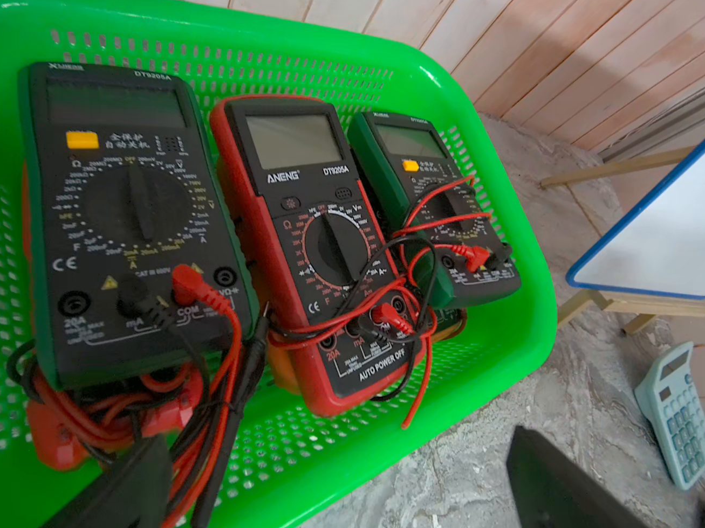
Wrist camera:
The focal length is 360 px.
Question: After rotating the image a quarter turn to the left, would the red multimeter @ (288, 174) sit above or below the dark green multimeter @ (407, 163)?
Answer: below

Question: From the camera's view, does putting your hand on the left side of the red multimeter @ (288, 174) and pushing move the red multimeter @ (288, 174) toward the dark green multimeter @ (407, 163)?
Answer: yes

